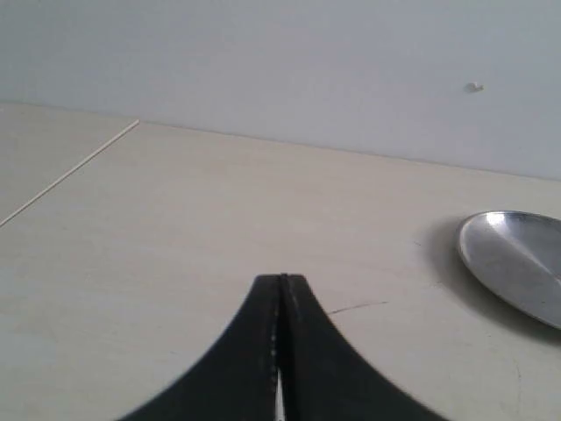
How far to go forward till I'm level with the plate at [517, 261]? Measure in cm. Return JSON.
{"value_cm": 31}
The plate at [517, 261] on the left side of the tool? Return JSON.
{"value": false}
